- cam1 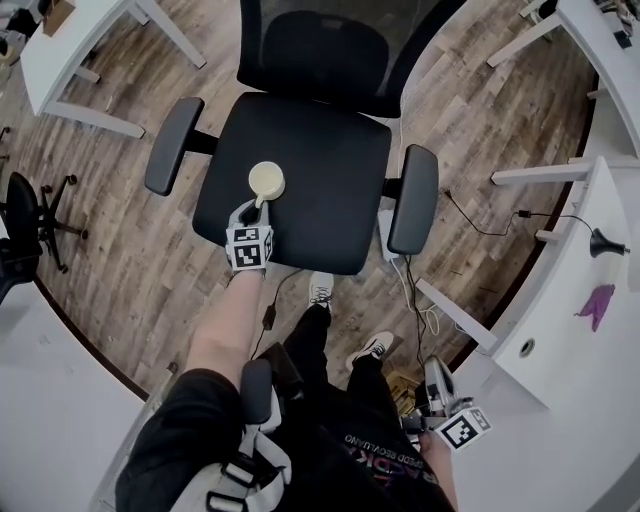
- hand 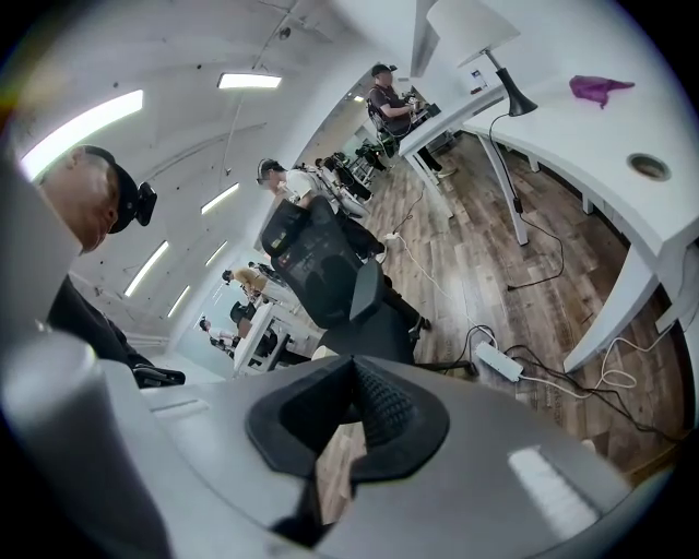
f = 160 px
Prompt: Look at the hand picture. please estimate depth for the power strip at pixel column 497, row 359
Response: 0.52 m

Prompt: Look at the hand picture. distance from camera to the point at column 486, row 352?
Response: 0.57 m

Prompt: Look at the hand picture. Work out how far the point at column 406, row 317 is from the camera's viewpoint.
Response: 0.51 m

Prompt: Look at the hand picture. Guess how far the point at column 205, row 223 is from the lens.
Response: 3.79 m

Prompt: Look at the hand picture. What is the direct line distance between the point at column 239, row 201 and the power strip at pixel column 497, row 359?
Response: 5.65 m

